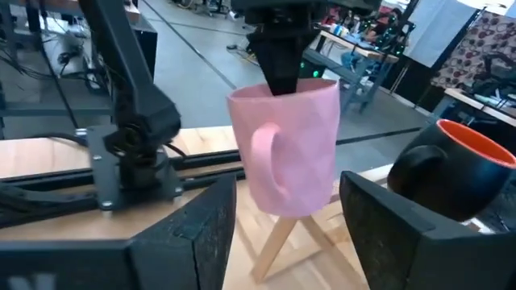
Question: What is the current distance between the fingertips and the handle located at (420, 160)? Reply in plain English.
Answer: roughly 24 cm

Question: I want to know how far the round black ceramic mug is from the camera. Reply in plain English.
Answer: About 27 cm.

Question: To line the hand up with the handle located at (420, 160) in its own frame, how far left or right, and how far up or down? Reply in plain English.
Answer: Move 17 cm right and 6 cm down.

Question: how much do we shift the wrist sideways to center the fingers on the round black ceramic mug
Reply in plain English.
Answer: My estimate is 20 cm right.

